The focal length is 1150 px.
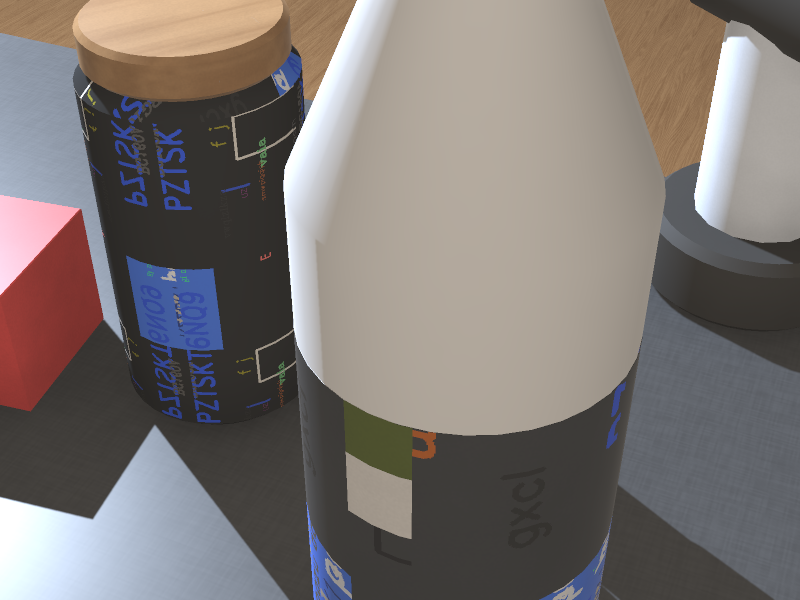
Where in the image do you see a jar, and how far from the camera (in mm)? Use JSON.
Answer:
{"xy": [195, 195], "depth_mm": 368}

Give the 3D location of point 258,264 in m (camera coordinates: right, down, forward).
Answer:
(-0.048, -0.012, 0.393)

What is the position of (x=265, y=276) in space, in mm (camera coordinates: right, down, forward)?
(-47, -8, 398)

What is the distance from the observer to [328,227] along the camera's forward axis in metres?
0.210

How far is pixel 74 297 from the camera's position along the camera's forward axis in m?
0.462

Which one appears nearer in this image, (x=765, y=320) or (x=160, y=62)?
(x=160, y=62)

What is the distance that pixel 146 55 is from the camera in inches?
13.55

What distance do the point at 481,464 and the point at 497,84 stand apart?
0.254 ft

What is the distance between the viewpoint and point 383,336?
21.3cm

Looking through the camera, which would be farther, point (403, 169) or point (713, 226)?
point (713, 226)

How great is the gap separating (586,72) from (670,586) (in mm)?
232

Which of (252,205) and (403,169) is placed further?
(252,205)

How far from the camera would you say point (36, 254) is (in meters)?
0.430

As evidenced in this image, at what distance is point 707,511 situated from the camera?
404 millimetres

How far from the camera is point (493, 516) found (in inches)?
9.34

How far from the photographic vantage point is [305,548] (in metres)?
0.391

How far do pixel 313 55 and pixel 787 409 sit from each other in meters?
1.952

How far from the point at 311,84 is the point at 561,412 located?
2.032 meters
